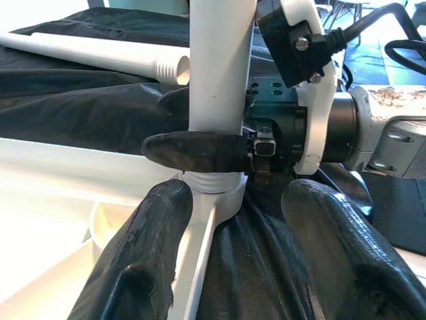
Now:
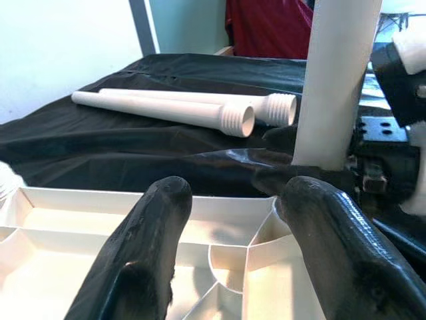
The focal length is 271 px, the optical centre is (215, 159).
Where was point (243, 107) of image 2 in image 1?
[179, 57]
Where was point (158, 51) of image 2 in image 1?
[107, 5]
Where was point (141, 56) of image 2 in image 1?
[87, 8]
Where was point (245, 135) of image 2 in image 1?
[181, 83]
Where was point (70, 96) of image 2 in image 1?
out of view
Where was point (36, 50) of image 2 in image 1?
out of view
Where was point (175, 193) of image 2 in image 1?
on the gripper
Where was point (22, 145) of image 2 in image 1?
out of view
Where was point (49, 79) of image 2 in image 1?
out of view
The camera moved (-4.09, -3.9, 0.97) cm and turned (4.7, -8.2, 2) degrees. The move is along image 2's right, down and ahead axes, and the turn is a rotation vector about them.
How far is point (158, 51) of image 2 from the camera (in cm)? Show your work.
Same point in image 1: (107, 5)
Lens distortion: small
With the camera's turn undone = (107, 5) rotated by (-4.7, 8.2, -2) degrees = (149, 42)
Parallax in x = 149 - 158 = -9 px, too small to triangulate
Depth ≈ 89.8 cm
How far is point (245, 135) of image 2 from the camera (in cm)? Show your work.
Same point in image 1: (181, 83)
Lens distortion: small
With the camera's turn undone = (181, 83) rotated by (-4.7, 8.2, -2) degrees = (218, 108)
Parallax in x = 218 - 245 = -27 px
Pixels from centre = 218 - 215 = 3 px
Depth = (focal length × move right - pixels from centre × move ahead) / parallax = (271 × (-4.09) - 3 × 0.97) / (-27) = (-1108.39 - 2.91) / (-27) = -1111.3 / (-27) = 41.2 cm
